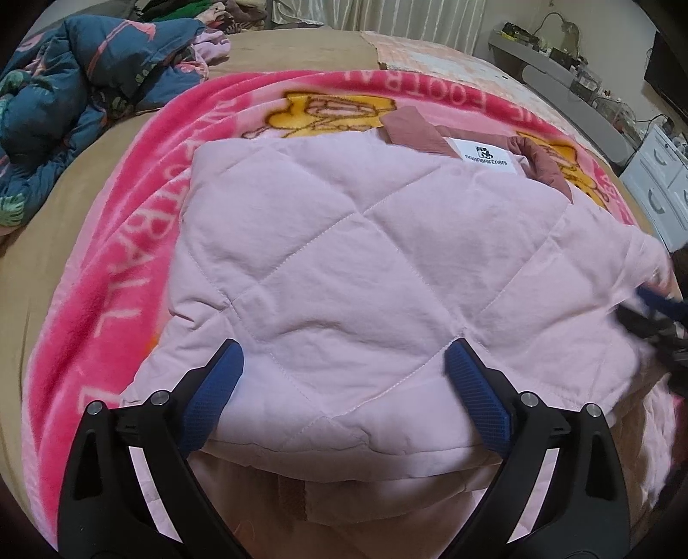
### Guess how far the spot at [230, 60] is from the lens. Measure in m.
0.527 m

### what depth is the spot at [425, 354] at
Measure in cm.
10.3 cm

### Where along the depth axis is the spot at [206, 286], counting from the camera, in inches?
4.4 in

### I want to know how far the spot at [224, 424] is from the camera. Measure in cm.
8.4 cm

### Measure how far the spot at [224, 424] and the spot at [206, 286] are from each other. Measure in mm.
62 mm

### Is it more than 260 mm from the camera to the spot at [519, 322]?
no

